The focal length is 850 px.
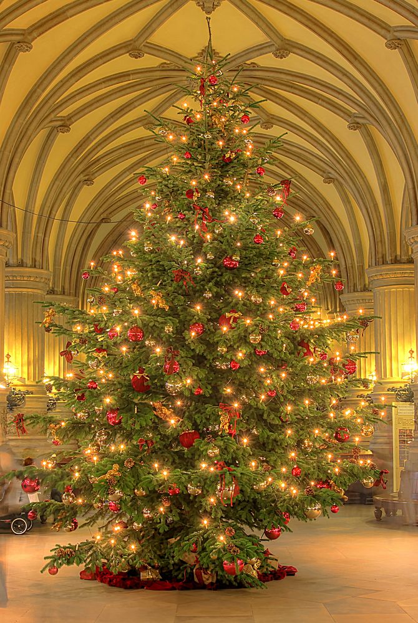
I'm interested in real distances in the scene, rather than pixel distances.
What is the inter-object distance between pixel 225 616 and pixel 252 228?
10.6ft

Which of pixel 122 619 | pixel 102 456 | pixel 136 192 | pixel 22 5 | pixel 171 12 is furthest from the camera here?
pixel 136 192

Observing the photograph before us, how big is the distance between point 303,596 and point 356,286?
1506cm

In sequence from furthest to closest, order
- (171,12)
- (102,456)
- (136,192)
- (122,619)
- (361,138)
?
(136,192)
(361,138)
(171,12)
(102,456)
(122,619)

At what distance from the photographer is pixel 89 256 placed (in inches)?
1005

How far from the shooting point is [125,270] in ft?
25.7

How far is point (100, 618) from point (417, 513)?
23.9 feet

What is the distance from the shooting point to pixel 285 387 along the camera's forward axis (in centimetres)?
725

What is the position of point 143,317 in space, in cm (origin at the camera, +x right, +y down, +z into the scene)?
(-54, 5, 707)

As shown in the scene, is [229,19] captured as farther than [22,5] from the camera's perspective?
Yes

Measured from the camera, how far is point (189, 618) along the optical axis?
6230 millimetres

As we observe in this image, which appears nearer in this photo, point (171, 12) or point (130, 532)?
point (130, 532)

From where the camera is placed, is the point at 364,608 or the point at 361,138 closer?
the point at 364,608

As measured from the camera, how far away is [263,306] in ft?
24.3

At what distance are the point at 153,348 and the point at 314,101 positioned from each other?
11.3 m

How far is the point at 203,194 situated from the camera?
7.76 meters

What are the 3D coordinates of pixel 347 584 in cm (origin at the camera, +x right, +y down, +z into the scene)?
(123, 242, 756)

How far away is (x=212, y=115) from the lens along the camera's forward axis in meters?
7.93

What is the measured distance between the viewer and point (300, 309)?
782 centimetres

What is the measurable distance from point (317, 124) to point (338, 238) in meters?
4.15

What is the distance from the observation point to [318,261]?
7.90 metres

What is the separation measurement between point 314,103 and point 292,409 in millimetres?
11636

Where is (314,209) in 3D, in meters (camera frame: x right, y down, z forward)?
(2.78, -2.70, 22.47)
